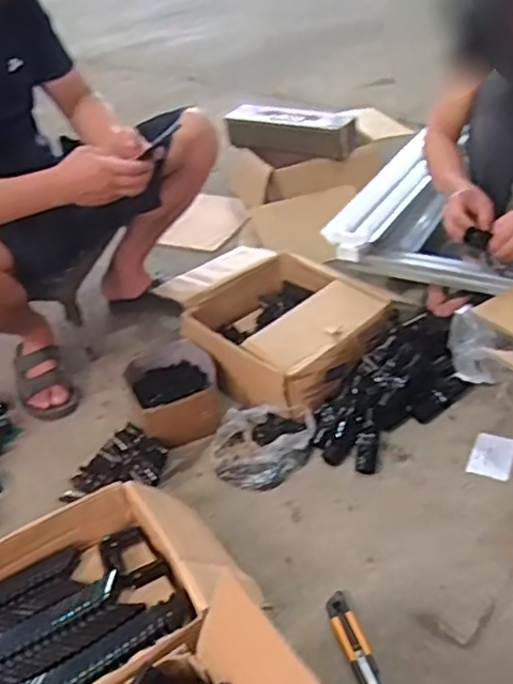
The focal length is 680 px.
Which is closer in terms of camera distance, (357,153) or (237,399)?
(237,399)

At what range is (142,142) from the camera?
1.274 m

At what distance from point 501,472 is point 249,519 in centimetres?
41.5

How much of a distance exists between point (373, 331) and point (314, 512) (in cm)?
37.2

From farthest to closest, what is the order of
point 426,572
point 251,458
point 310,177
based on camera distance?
point 310,177 → point 251,458 → point 426,572

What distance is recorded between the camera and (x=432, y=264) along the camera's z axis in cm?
134.6

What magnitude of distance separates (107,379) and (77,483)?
1.013 ft

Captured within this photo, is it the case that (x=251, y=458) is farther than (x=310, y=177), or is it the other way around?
(x=310, y=177)

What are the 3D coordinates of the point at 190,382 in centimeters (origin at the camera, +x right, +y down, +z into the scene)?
(-13.3, 8.2, 136.9)

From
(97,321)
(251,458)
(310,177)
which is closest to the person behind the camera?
(251,458)

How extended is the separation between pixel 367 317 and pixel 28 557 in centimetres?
70.4

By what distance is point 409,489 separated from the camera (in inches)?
43.43

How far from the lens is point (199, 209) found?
189.8 centimetres

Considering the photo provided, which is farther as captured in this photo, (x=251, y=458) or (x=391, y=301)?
(x=391, y=301)

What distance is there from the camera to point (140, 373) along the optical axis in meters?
1.337

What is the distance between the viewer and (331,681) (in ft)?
2.792

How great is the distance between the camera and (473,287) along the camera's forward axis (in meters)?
1.317

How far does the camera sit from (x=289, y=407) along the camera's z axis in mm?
1233

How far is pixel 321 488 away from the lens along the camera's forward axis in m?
1.121

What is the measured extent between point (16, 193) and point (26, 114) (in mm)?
319

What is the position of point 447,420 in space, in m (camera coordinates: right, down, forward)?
(0.341, 0.140, 1.193)

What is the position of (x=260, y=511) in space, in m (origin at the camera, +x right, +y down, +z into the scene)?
(0.007, 0.277, 1.096)

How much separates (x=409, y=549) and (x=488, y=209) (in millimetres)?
552
